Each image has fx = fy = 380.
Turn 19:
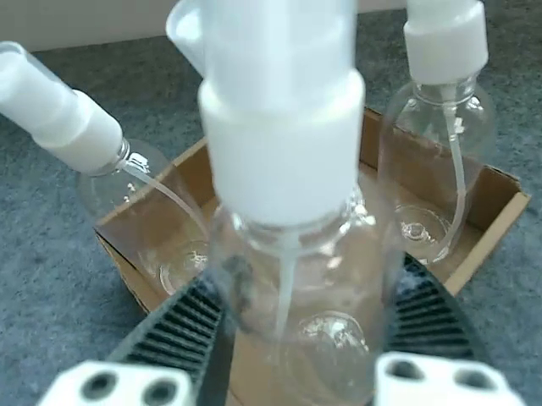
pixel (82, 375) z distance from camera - 3.0 inches
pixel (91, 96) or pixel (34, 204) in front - pixel (34, 204)
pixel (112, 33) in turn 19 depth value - 15.9 inches
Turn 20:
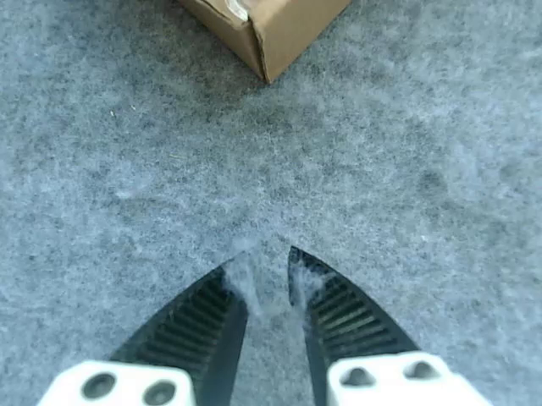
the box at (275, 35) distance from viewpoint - 4.4 inches
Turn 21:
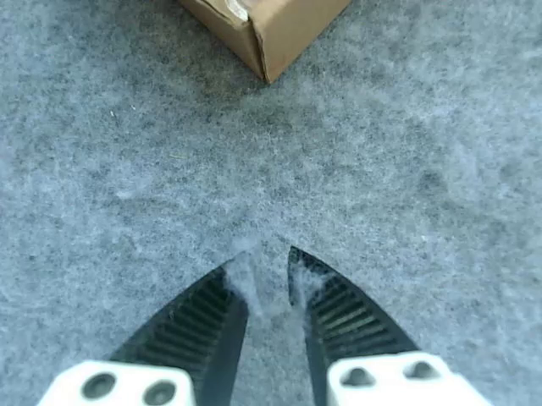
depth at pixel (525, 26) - 5.2 inches
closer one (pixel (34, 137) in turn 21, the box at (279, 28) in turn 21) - the box at (279, 28) in turn 21
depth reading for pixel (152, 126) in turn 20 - 5.7 inches
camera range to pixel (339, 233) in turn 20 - 5.3 inches
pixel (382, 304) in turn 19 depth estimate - 3.9 inches
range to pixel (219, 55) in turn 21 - 5.7 inches
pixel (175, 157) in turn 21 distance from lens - 5.6 inches
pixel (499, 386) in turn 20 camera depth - 4.9 inches
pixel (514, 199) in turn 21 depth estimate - 5.1 inches
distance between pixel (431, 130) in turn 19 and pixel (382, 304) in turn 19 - 2.9 inches
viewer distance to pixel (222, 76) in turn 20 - 5.6 inches
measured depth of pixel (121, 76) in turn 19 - 14.6 inches
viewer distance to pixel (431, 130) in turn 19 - 5.5 inches
